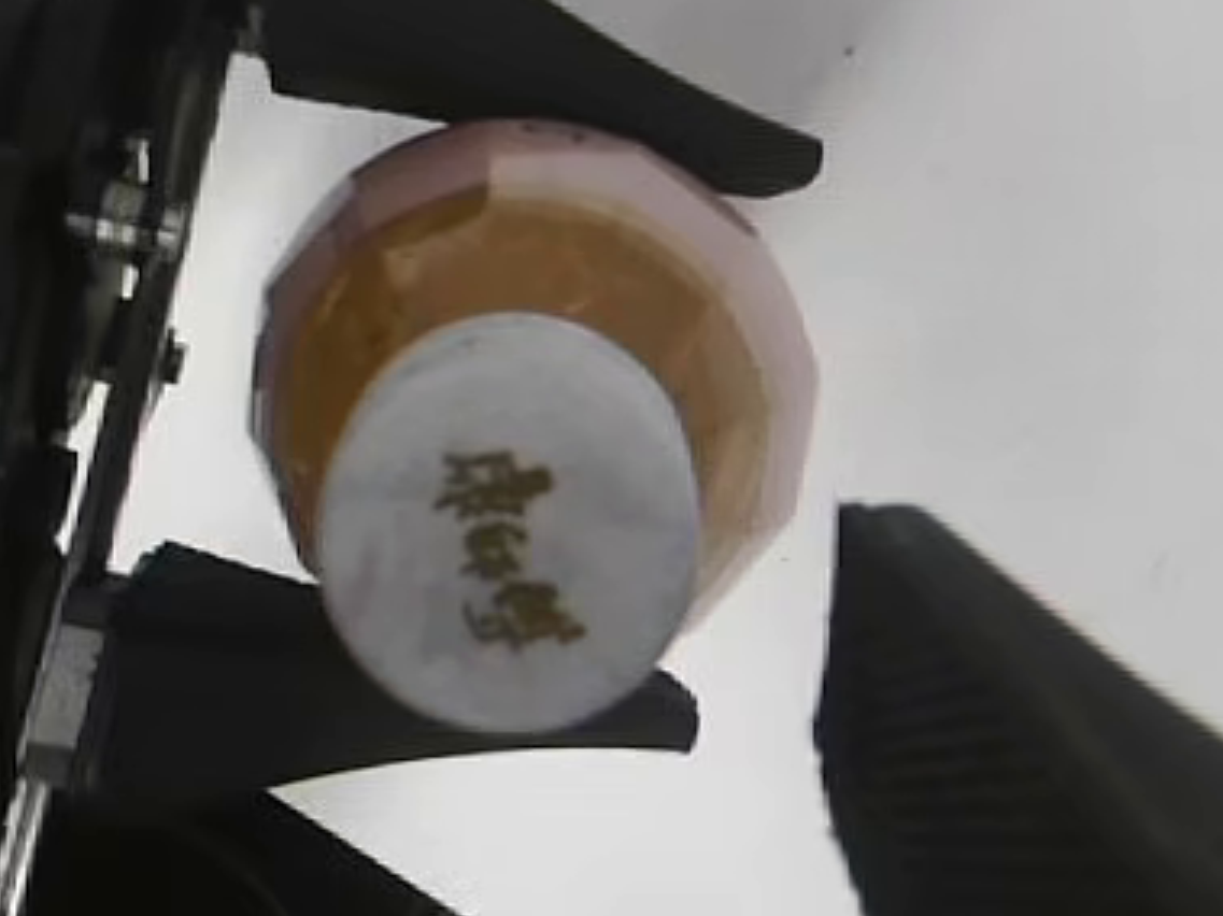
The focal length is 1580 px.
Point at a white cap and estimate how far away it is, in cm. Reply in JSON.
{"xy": [511, 504], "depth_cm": 11.9}
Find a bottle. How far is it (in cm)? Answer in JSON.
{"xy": [534, 401], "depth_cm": 11.9}
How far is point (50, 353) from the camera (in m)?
0.166
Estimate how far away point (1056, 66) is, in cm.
31.5
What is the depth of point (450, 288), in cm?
16.0
